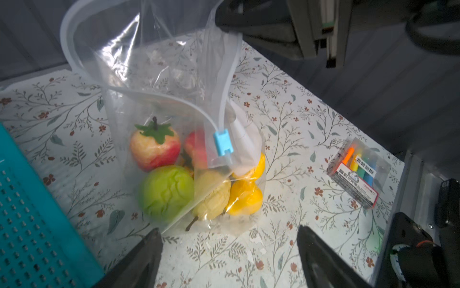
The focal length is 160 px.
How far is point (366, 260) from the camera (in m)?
0.286
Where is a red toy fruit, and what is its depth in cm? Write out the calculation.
Pixel: (155, 142)
Edge pixels: (131, 151), (177, 135)
Size in pixels = sqrt((177 - 131)^2 + (151 - 135)^2) = 49 px
Actual size: about 6.0 cm
Depth = focal length * actual size / size in pixels = 160 * 6.0 / 49 = 19.6 cm
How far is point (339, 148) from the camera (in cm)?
40.3
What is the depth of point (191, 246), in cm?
24.7
